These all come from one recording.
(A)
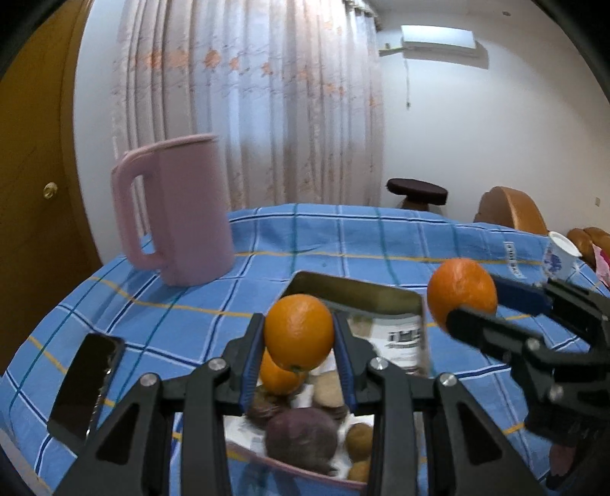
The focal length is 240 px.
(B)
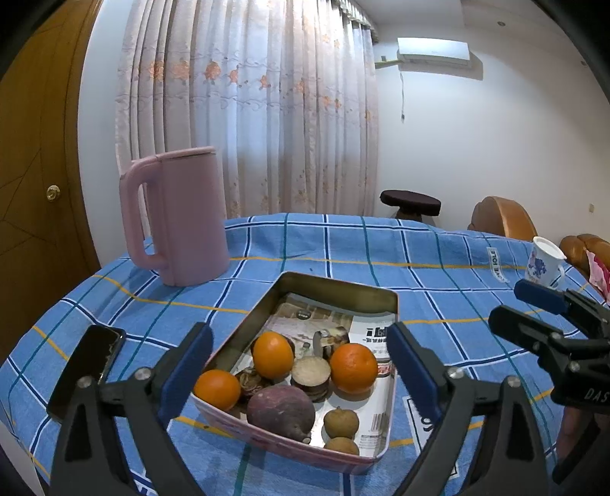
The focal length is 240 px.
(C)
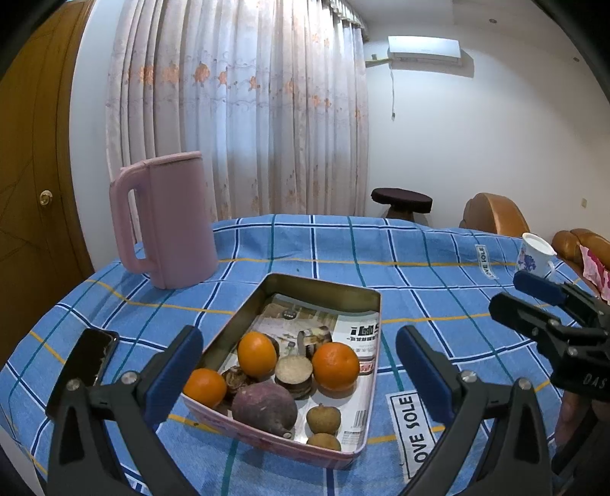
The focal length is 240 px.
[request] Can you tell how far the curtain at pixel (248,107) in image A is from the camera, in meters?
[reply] About 0.97 meters.
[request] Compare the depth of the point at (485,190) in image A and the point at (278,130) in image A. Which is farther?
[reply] The point at (485,190) in image A.
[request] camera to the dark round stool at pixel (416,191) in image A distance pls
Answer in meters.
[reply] About 1.78 meters.
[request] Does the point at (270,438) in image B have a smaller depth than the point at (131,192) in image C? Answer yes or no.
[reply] Yes.
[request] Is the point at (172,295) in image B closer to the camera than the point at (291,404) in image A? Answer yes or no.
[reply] No.
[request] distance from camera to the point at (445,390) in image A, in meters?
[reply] About 0.06 meters.
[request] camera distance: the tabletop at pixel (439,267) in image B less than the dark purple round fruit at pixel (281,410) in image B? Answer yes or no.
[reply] No.
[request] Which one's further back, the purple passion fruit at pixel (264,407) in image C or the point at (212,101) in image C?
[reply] The point at (212,101) in image C.
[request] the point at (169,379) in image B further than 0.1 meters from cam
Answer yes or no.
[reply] No.
